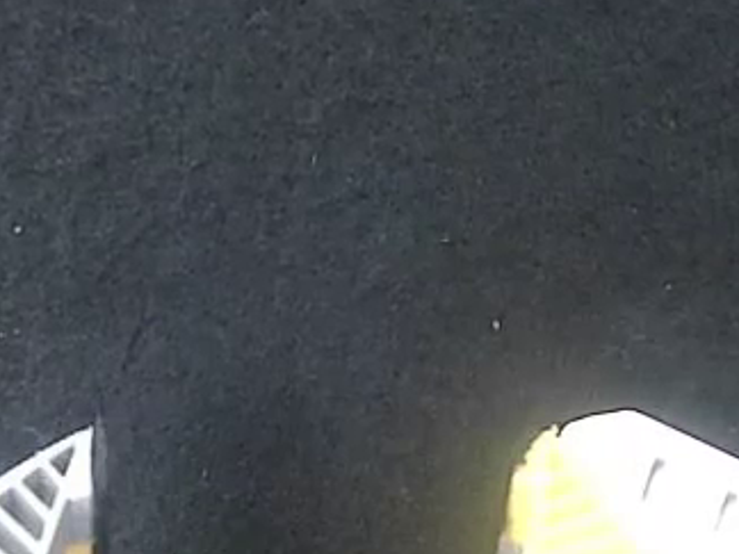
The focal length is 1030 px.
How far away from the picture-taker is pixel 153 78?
0.586 ft

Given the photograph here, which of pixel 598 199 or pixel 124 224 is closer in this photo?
pixel 124 224

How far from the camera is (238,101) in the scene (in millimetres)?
182

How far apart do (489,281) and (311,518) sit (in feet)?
0.17

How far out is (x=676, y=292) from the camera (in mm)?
193

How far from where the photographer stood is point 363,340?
175 mm

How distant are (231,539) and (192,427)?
1.9 centimetres

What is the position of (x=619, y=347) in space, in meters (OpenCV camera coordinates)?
(0.042, 0.012, 0.188)

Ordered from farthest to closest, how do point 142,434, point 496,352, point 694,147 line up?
point 694,147
point 496,352
point 142,434

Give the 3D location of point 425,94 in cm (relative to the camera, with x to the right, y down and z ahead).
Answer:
(1.0, -3.3, 19.2)

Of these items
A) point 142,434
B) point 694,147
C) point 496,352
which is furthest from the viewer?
point 694,147

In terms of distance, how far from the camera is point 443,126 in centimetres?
19.1

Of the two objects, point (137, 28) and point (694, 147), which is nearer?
point (137, 28)

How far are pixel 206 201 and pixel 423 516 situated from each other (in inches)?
2.48

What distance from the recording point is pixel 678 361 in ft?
0.62

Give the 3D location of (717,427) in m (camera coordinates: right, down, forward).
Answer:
(0.058, 0.026, 0.188)

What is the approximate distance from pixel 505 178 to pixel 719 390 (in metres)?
0.05

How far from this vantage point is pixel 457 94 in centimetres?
19.4

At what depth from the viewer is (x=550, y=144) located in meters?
0.20

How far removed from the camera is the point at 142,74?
178mm

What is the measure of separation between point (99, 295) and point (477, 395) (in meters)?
0.07

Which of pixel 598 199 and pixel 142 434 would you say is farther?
pixel 598 199
